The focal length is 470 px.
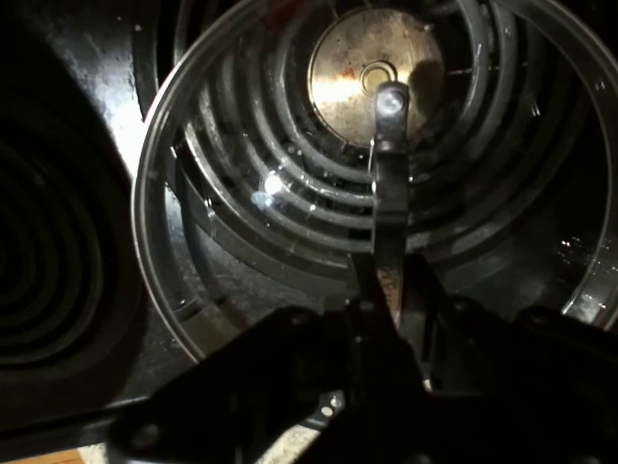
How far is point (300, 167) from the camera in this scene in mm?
235

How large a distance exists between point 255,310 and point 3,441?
0.21m

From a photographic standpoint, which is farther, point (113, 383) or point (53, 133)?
point (113, 383)

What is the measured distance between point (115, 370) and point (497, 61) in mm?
271

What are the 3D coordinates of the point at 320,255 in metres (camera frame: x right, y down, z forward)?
(0.006, 0.012, 0.247)

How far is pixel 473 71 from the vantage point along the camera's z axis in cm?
21.6

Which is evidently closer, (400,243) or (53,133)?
(400,243)

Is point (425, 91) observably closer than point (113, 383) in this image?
Yes

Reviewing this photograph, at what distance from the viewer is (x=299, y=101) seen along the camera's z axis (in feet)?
0.74

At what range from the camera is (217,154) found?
8.98 inches

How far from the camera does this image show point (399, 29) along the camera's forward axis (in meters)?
0.21

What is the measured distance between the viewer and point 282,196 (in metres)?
0.24

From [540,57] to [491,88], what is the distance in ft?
0.07

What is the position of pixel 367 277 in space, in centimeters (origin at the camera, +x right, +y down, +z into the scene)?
(1.8, 1.4, 14.8)

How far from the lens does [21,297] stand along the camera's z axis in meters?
0.27

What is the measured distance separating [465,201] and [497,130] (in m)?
0.04

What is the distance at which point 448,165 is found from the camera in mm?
232
